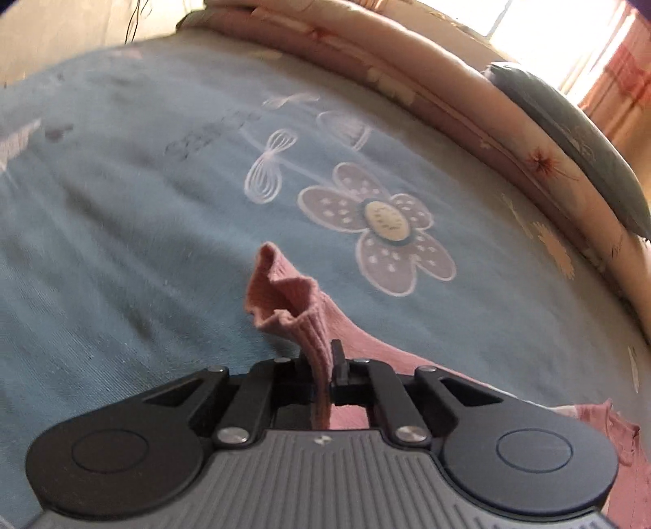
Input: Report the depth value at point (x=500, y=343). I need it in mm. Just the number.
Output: 266
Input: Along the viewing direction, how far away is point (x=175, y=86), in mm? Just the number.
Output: 344
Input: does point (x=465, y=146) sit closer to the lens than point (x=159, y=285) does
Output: No
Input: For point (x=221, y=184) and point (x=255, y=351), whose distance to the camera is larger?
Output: point (x=221, y=184)
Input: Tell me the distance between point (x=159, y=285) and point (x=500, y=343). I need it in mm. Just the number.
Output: 310
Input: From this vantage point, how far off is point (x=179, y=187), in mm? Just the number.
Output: 233
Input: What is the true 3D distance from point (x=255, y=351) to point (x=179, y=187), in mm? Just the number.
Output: 156
